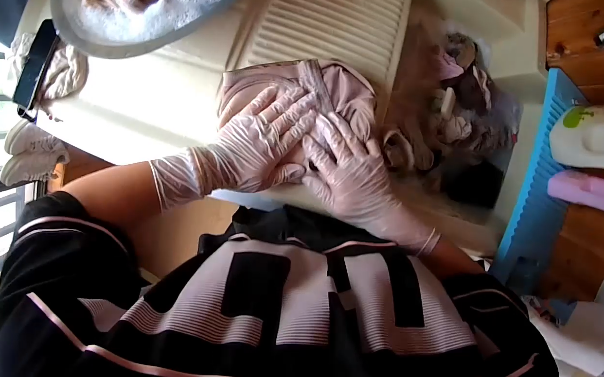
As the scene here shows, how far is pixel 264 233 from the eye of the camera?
387 millimetres

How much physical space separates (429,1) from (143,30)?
553mm

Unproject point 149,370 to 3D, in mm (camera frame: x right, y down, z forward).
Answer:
(-77, 100, 122)

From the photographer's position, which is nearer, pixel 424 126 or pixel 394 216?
pixel 394 216

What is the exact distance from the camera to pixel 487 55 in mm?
541

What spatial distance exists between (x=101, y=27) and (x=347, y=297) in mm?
414

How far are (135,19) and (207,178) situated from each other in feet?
0.733

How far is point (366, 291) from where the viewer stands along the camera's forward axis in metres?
0.202

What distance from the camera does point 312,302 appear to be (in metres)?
0.188

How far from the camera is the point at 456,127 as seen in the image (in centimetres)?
54.4

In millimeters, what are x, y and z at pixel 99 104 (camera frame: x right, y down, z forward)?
(-320, -126, 379)

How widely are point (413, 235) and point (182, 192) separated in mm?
283

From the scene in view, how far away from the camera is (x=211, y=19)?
36.8 cm

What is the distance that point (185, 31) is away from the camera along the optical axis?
0.899 ft

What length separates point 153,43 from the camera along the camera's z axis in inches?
10.40

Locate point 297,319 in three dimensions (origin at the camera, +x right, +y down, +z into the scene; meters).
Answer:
(-0.001, 0.084, 0.178)

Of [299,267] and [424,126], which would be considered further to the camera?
[424,126]

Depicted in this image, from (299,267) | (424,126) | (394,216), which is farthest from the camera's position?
(424,126)

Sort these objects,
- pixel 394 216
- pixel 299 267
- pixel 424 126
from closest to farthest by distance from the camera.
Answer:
1. pixel 299 267
2. pixel 394 216
3. pixel 424 126

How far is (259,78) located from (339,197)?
192 mm

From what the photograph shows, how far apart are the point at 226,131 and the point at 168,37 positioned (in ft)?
0.474

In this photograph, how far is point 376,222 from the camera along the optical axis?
39.3cm
